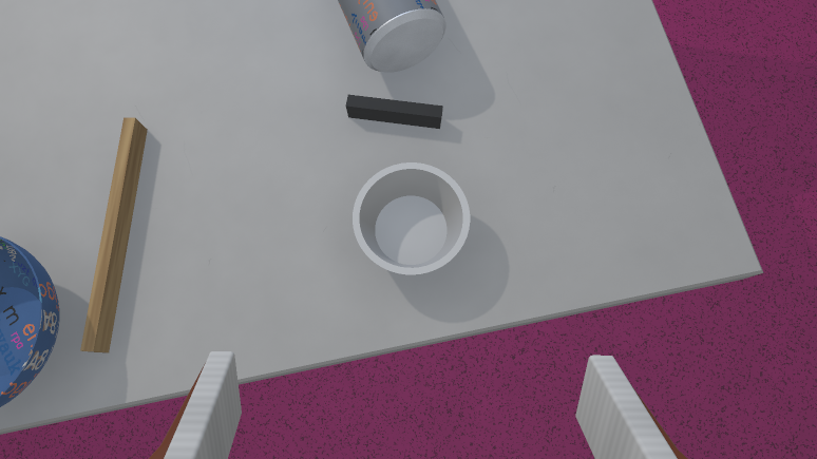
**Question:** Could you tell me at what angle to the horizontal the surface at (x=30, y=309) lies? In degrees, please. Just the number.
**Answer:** 0

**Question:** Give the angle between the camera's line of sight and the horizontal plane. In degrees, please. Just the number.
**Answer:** 74

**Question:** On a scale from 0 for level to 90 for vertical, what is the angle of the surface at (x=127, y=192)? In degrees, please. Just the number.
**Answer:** 89

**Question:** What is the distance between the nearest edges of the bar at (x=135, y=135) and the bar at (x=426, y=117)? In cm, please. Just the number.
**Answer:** 16.3

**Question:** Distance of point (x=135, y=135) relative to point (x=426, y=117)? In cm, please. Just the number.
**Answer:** 22.5

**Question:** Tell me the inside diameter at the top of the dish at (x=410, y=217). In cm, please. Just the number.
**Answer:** 7.0

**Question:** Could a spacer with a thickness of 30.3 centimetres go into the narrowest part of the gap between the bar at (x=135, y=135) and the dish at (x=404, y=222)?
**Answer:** nope

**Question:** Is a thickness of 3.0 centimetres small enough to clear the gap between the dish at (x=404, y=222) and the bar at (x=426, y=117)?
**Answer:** yep

